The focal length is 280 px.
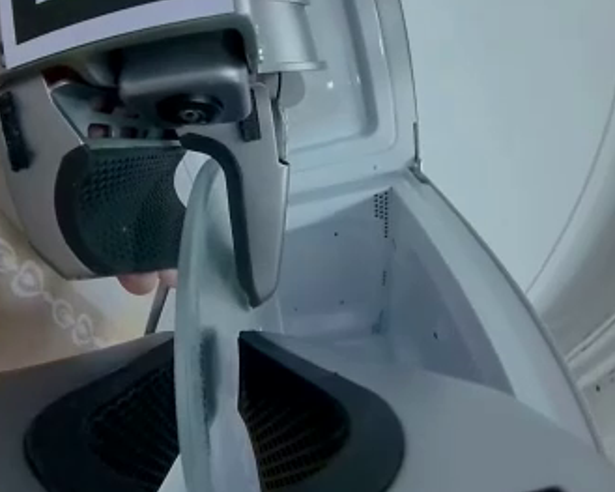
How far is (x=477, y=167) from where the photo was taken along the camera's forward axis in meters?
0.817

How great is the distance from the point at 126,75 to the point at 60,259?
7.1cm

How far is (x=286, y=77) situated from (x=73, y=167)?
0.112 metres

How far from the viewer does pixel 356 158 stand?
0.254m

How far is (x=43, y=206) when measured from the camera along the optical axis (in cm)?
6.6

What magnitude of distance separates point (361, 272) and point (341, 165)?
14.9cm

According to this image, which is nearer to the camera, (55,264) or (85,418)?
(85,418)

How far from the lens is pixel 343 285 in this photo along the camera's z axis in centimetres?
37.9

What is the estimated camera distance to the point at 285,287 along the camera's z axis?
0.374 m

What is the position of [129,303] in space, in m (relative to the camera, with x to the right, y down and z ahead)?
(-0.117, 0.045, 0.168)

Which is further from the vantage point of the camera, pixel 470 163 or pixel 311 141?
pixel 470 163

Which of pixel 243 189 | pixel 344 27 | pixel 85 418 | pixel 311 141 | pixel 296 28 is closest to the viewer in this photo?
pixel 85 418

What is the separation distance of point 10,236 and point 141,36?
0.114 meters

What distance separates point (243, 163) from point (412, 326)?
0.970ft

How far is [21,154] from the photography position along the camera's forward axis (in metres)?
0.055

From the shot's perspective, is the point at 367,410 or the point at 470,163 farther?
the point at 470,163

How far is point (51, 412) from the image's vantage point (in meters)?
0.035

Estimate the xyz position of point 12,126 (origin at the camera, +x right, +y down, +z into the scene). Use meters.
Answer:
(-0.087, -0.034, 0.049)

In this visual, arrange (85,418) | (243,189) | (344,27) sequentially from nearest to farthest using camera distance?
(85,418)
(243,189)
(344,27)

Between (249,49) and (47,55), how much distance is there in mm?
53

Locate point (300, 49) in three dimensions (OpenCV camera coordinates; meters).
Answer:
(0.001, -0.078, 0.099)

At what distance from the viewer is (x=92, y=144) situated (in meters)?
0.065

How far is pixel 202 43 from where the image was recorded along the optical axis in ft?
0.187
